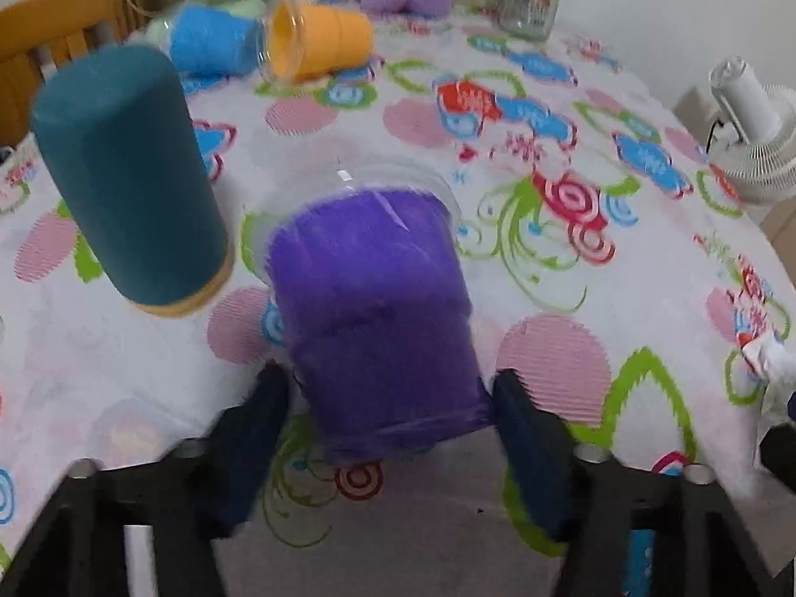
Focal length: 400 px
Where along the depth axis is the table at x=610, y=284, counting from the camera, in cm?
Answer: 18.7
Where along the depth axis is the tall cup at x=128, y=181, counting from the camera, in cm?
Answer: 10.3
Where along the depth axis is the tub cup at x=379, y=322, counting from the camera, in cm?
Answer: 10.2
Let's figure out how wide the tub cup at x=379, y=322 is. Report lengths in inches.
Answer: 2.2
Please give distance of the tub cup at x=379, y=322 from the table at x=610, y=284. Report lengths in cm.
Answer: 14.8
